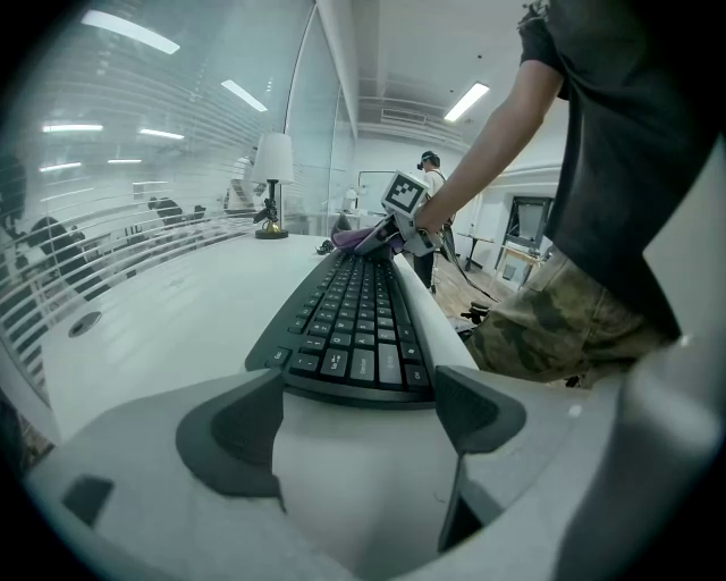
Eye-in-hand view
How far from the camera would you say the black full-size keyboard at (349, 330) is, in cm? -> 14.4
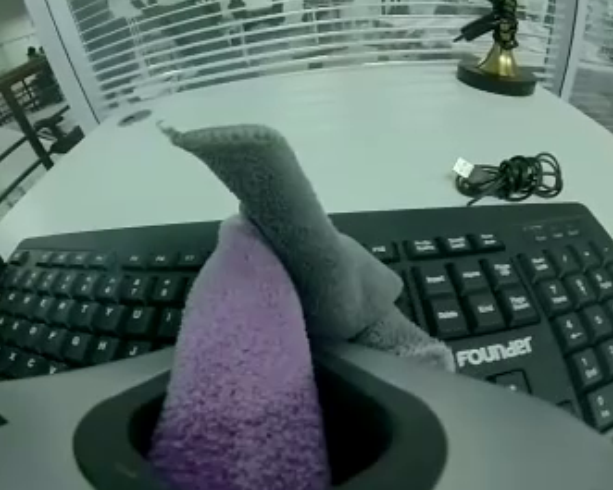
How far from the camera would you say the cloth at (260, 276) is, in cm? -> 9.0
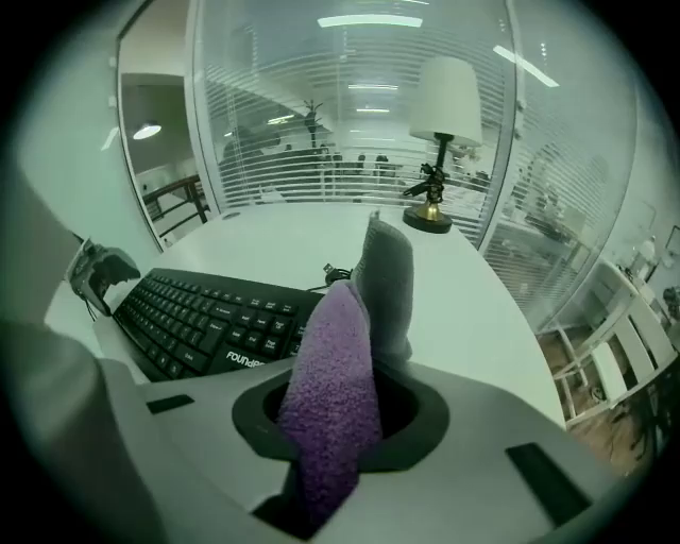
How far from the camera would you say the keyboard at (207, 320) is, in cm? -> 13.8
